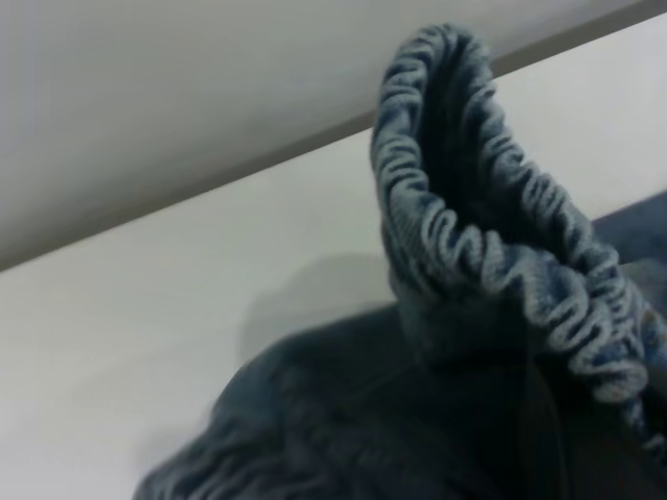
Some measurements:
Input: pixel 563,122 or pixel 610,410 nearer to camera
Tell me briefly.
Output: Closer: pixel 610,410
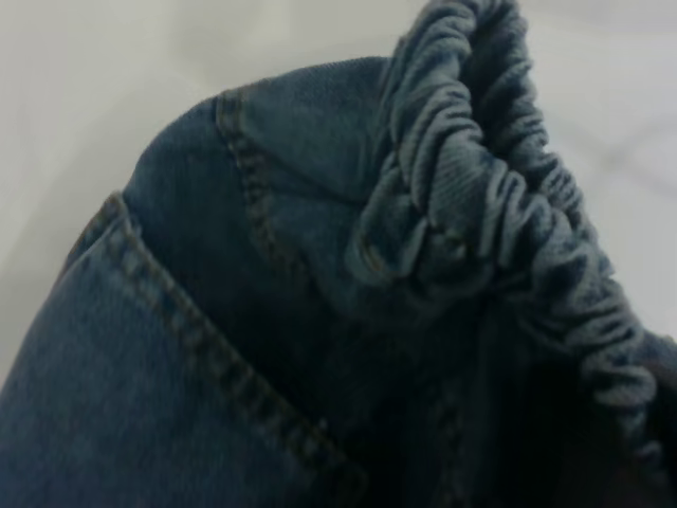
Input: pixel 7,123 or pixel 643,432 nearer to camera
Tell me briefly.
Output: Closer: pixel 643,432
